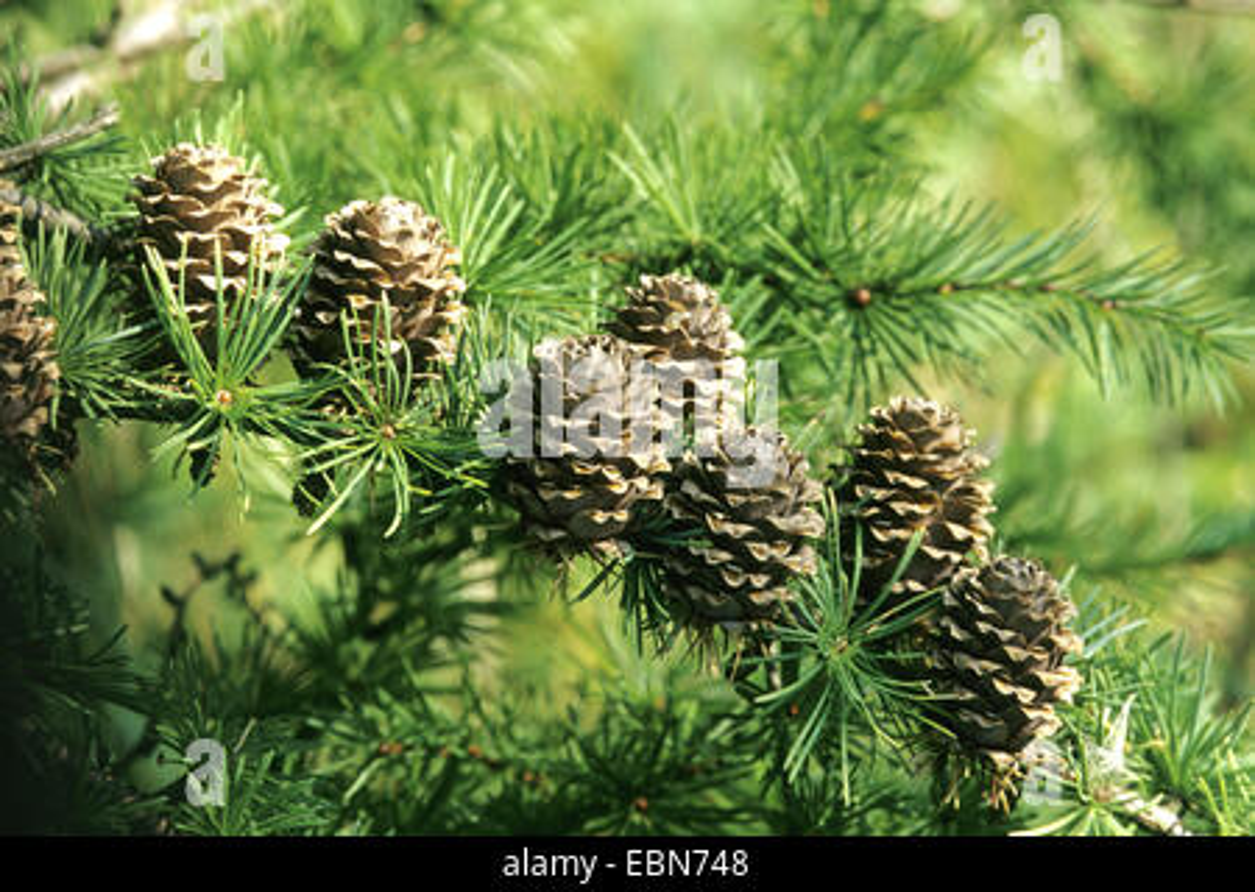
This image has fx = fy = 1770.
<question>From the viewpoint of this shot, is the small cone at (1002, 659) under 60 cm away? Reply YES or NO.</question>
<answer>YES</answer>
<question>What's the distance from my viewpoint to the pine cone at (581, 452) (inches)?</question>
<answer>10.2 in from the camera.</answer>
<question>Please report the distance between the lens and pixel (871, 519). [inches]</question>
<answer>Pixel (871, 519) sits about 11.3 in away.</answer>
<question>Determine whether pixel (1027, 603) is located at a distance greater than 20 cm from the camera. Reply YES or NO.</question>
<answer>YES</answer>
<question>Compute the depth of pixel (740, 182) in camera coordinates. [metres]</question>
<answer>The depth is 0.348 m.</answer>
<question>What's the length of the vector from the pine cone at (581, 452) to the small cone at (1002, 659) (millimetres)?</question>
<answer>Close to 71 mm.</answer>
